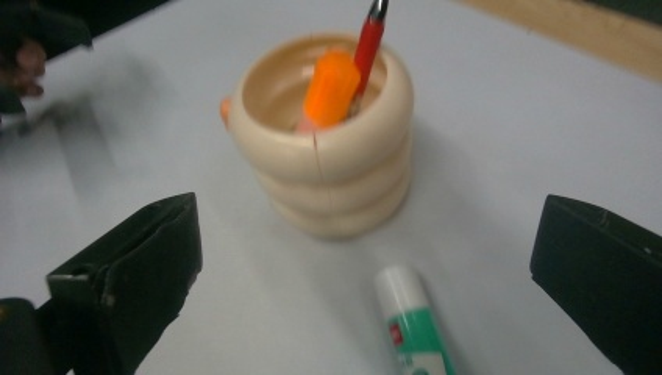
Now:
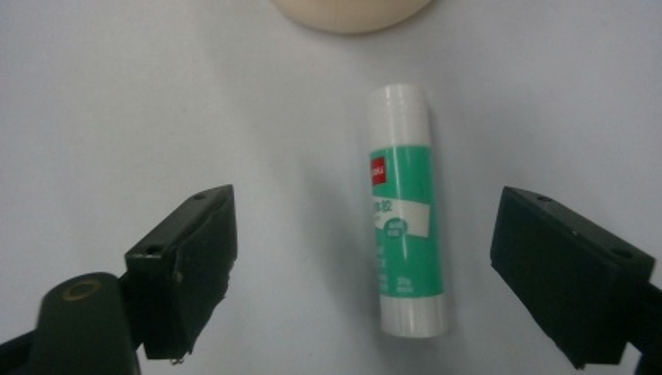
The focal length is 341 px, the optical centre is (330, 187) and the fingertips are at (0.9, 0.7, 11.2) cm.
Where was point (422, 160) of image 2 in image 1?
[425, 317]
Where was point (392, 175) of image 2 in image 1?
[406, 334]
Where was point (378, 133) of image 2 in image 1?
[388, 304]
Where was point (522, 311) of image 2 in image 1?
out of view
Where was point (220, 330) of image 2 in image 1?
out of view
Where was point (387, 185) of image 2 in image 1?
[405, 343]
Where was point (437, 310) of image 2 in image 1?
out of view
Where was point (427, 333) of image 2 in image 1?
out of view
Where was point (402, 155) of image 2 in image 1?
[409, 317]
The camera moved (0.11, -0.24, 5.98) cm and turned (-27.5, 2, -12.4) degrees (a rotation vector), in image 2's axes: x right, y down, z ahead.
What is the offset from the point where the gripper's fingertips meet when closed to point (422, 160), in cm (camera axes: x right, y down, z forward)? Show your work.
In image 1: (425, 317)
Lens distortion: small
With the camera's turn undone = (425, 317) rotated by (27.5, -2, 12.4) degrees = (395, 163)
Shift in x = 395 − 422 = -27 px
Pixels from centre = 395 − 330 = 65 px
Depth = (focal length × move right − pixels from centre × move ahead) / shift = (341 × 0.11 − 65 × 5.98) / (-27) = (37.51 − 388.7) / (-27) = -351.19 / (-27) = 13.0 cm
Right of the camera = (x − centre x) × depth / focal length = (422 − 330) × 13.0 / 341 = 3.5 cm
Down from the camera = (y − centre y) × depth / focal length = (160 − 187) × 13.0 / 341 = -1.0 cm
From the fingertips = (right, down, depth) − fingertips = (3.5, -1.0, 13.0) − (0.9, 0.7, 11.2) = (2.6, -1.7, 1.8) cm
Between the fingers? no
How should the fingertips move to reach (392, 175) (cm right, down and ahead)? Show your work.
In image 1: (406, 334)
Lens distortion: small
With the camera's turn undone = (406, 334) rotated by (27.5, -2, 12.4) degrees = (374, 173)
Shift in x = 374 − 392 = -18 px
Pixels from centre = 374 − 330 = 44 px
Depth = (focal length × move right − pixels from centre × move ahead) / shift = (341 × 0.11 − 44 × 5.98) / (-18) = (37.51 − 263.12) / (-18) = -225.61 / (-18) = 12.5 cm
Right of the camera = (x − centre x) × depth / focal length = (392 − 330) × 12.5 / 341 = 2.3 cm
Down from the camera = (y − centre y) × depth / focal length = (175 − 187) × 12.5 / 341 = -0.4 cm
From the fingertips = (right, down, depth) − fingertips = (2.3, -0.4, 12.5) − (0.9, 0.7, 11.2) = (1.4, -1.1, 1.3) cm
Between the fingers? no
